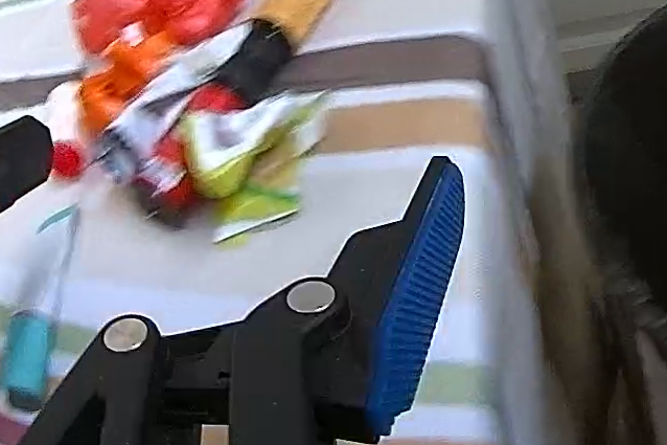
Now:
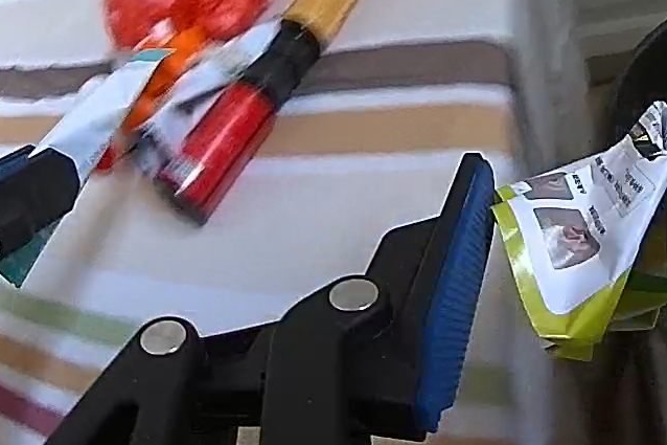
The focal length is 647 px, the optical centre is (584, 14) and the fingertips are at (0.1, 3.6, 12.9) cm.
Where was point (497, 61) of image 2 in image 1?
[470, 57]
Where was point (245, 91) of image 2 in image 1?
[216, 93]
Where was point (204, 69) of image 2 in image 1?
[174, 72]
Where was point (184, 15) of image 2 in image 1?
[154, 18]
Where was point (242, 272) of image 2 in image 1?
[210, 275]
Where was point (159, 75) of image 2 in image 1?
[129, 78]
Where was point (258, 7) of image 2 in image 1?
[230, 12]
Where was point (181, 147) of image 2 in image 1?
[152, 149]
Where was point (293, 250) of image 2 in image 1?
[262, 252]
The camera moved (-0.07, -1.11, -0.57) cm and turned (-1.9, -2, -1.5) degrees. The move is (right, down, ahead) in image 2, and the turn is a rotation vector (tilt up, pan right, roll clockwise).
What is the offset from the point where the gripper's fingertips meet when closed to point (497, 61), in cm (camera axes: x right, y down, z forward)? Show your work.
Same point in image 1: (470, 57)
Lens distortion: small
Without the rotation = (470, 57) rotated by (1.9, 2, 1.5) degrees = (493, 33)
Parallax in y = 33 − 61 = -28 px
Pixels from centre = 33 − 14 = 19 px
Depth = (focal length × move down − pixels from centre × move ahead) / parallax = (647 × (-1.11) − 19 × (-0.57)) / (-28) = (-718.17 − (-10.83)) / (-28) = -707.34 / (-28) = 25.3 cm
Right of the camera = (x − centre x) × depth / focal length = (497 − 584) × 25.3 / 647 = -3.4 cm
Down from the camera = (y − centre y) × depth / focal length = (61 − 14) × 25.3 / 647 = 1.8 cm
From the fingertips = (right, down, depth) − fingertips = (-3.4, 1.8, 25.3) − (0.1, 3.6, 12.9) = (-3.5, -1.8, 12.4) cm
Would closing now pinch that exact spot? no
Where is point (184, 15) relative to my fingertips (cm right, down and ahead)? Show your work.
Same point in image 1: (154, 18)
Lens distortion: large, but it mostly cancels out here
Without the rotation = (154, 18) rotated by (1.9, 2, 1.5) degrees = (186, -14)
Parallax in y = -14 − 15 = -29 px
Pixels from centre = -14 − 14 = -28 px
Depth = (focal length × move down − pixels from centre × move ahead) / parallax = (647 × (-1.11) − (-28) × (-0.57)) / (-29) = (-718.17 − 15.96) / (-29) = -734.13 / (-29) = 25.3 cm
Right of the camera ≈ -18.2 cm
Down from the camera ≈ 0.0 cm
From the fingertips = (right, down, depth) − fingertips = (-18.2, 0.0, 25.3) − (0.1, 3.6, 12.9) = (-18.3, -3.6, 12.4) cm
Would closing now pinch that exact spot? no
